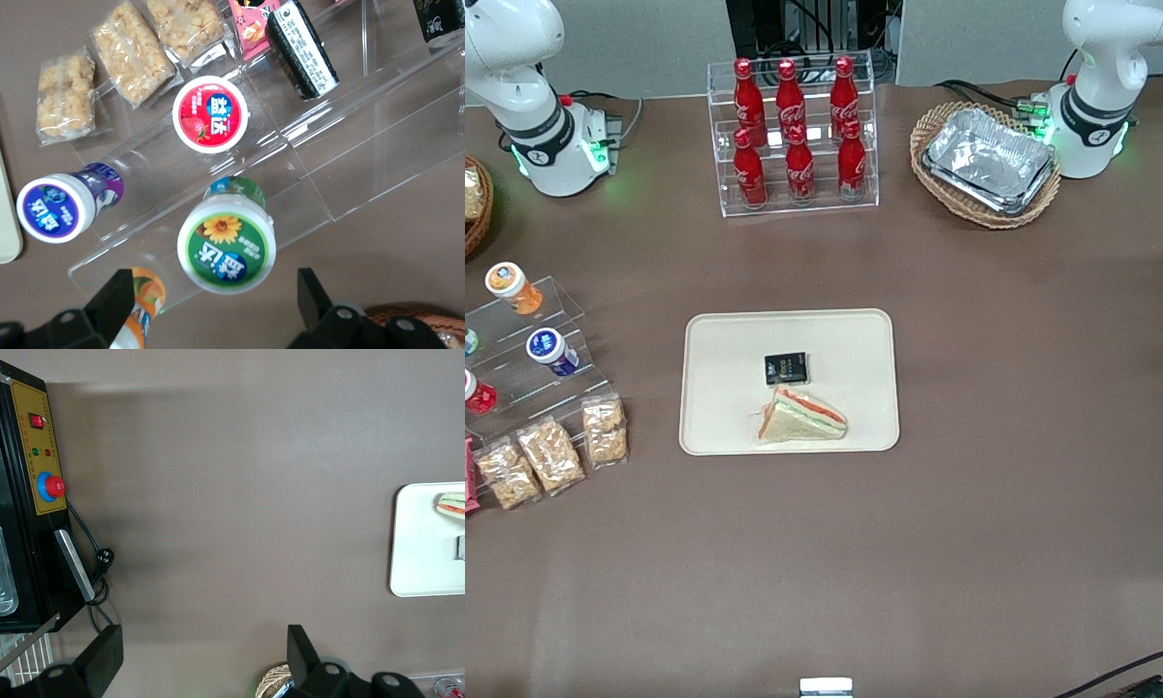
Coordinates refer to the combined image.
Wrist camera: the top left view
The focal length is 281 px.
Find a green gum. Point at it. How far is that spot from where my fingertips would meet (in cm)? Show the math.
Where the fingertips would meet: pixel (218, 271), depth ≈ 15.5 cm
Green gum: pixel (226, 243), depth ≈ 15.3 cm
Forward = object depth − fingertip depth = 15.3 − 15.5 = -0.2 cm
Right of the fingertips ≈ 0.5 cm
Down from the fingertips ≈ -1.6 cm
Total distance = √(forward² + right² + down²) = √((-0.2)² + 0.5² + (-1.6)²) = 1.7 cm
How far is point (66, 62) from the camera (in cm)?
33.8
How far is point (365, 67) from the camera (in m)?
0.347
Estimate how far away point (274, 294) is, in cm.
41.4
